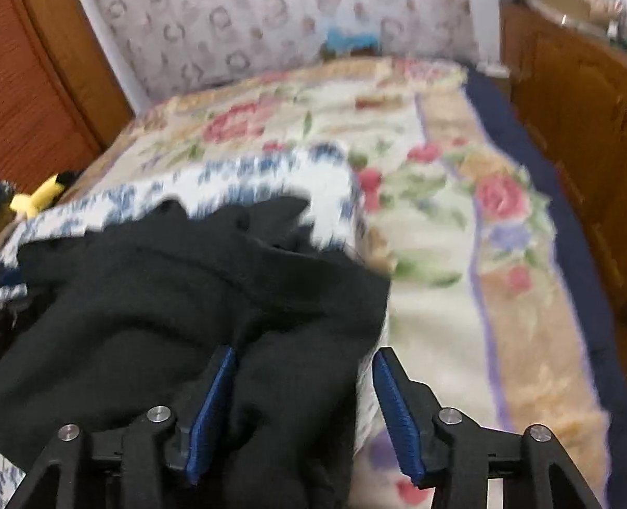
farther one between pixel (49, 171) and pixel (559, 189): pixel (49, 171)
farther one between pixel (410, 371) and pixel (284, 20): pixel (284, 20)
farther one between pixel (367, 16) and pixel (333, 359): pixel (367, 16)
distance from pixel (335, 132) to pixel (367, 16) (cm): 122.0
